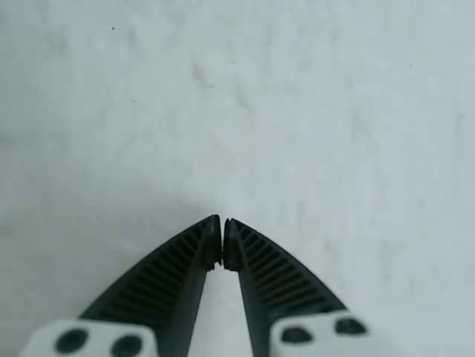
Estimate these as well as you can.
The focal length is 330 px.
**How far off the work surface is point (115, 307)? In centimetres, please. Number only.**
4.2

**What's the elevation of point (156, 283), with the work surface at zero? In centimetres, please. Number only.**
3.5

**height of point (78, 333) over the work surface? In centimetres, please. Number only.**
5.2

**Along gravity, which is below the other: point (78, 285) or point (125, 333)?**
point (78, 285)

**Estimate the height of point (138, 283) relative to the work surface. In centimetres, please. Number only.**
3.5

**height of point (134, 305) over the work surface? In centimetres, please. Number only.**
4.2

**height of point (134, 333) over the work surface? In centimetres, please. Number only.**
5.4

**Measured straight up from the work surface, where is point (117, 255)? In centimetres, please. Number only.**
0.0

